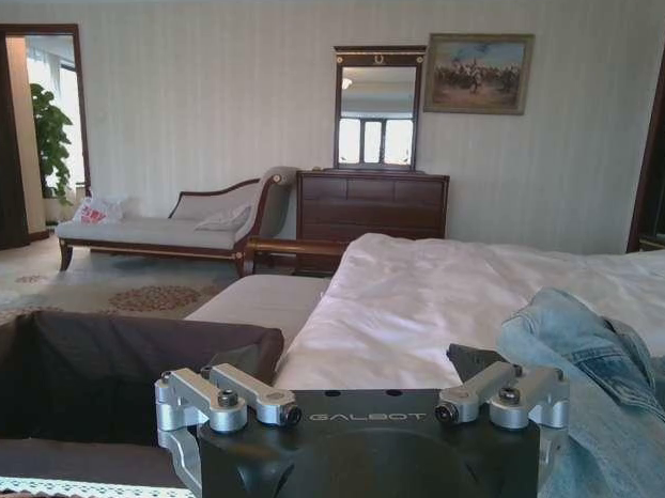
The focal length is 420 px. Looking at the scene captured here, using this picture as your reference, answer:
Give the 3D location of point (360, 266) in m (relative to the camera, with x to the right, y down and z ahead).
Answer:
(0.084, 0.053, 1.254)

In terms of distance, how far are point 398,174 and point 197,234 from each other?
1.587m

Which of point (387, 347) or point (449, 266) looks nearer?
point (387, 347)

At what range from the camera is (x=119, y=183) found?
3.911 m

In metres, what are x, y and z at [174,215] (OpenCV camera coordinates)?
(-1.425, -0.303, 3.812)

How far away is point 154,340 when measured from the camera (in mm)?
692

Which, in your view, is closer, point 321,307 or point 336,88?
point 321,307

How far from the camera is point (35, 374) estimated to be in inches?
26.83

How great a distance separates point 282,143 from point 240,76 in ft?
2.209

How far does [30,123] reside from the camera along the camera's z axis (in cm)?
417.7

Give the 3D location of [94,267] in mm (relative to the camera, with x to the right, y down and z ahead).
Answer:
(-1974, 156, 3477)

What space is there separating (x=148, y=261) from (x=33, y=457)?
3673 mm

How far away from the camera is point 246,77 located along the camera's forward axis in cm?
364.3

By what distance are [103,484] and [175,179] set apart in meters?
3.798

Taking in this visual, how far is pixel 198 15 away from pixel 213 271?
2.179 meters

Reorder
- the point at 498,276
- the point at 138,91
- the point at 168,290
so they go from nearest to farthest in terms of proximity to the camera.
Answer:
the point at 498,276, the point at 168,290, the point at 138,91

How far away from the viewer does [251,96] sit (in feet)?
12.032

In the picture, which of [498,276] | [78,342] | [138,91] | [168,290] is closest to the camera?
[78,342]

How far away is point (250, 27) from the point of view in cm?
356.2

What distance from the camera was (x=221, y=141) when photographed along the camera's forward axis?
148.18 inches

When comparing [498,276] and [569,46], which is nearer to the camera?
[498,276]

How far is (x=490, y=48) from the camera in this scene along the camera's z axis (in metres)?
3.390

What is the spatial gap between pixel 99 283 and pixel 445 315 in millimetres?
2946
